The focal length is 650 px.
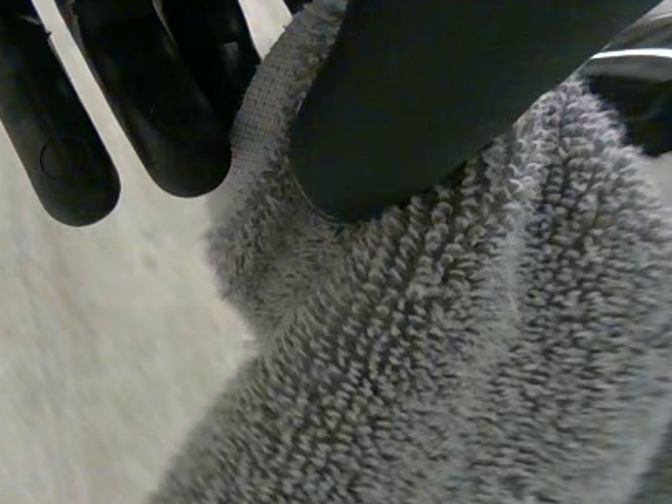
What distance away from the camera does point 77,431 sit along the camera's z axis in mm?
598

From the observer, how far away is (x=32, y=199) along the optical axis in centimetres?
59.0

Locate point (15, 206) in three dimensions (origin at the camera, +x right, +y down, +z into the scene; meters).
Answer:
(-0.300, -0.042, 0.581)

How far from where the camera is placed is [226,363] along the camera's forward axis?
0.686 meters

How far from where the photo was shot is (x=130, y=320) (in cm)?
63.3

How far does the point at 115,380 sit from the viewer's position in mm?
621

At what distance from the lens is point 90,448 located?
60.4 cm

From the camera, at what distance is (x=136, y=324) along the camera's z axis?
63.6 cm

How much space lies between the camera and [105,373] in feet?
2.022

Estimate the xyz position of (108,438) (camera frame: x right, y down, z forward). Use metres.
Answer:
(-0.217, 0.178, 0.613)

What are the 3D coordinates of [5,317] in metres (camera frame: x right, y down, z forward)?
(-0.301, 0.061, 0.571)

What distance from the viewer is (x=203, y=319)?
67.6 cm
